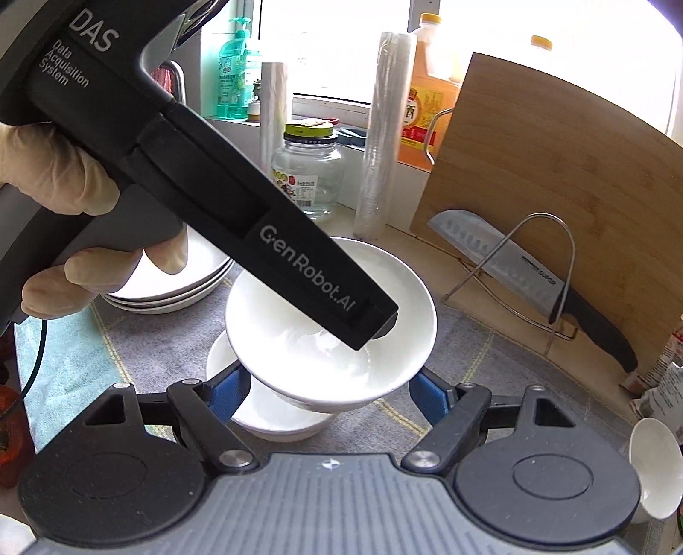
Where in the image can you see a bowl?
(273, 410)

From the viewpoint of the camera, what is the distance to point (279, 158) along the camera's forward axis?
17.76 inches

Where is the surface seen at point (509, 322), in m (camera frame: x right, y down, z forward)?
(0.217, 0.036, 0.340)

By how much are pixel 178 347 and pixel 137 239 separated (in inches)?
7.98

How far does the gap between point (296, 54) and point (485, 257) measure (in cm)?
68.4

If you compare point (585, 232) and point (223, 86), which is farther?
point (223, 86)

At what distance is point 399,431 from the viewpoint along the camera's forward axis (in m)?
0.236

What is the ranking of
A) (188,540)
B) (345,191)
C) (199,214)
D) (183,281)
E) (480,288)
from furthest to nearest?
(345,191), (480,288), (183,281), (199,214), (188,540)

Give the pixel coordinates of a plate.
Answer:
[329, 337]

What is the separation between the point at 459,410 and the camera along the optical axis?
0.268 ft

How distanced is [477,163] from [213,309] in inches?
13.12

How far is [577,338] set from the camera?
322mm

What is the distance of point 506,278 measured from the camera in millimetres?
311

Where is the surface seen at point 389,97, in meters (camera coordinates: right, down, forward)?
(0.074, -0.243, 0.337)

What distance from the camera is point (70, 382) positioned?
22.4 cm

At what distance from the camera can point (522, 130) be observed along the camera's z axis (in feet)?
0.879

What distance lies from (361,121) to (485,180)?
36.2 cm

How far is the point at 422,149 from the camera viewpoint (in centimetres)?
41.5

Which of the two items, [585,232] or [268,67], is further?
[268,67]
